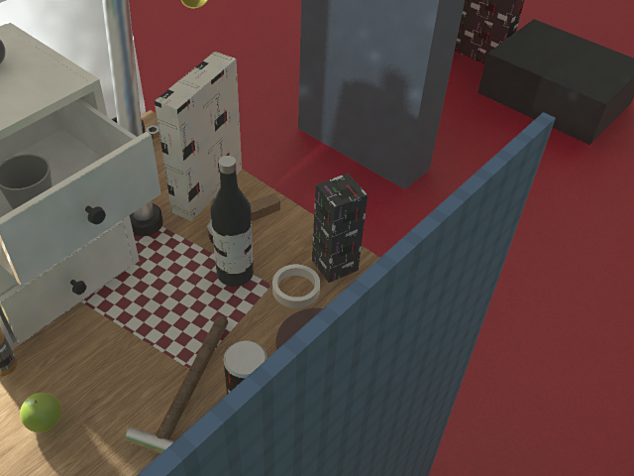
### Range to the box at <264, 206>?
Looks like 154 cm.

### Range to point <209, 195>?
Looks like 157 cm.

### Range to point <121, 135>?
Looks like 111 cm.

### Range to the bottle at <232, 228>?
Looks like 129 cm.

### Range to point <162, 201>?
Looks like 158 cm.

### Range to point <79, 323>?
Looks like 134 cm.

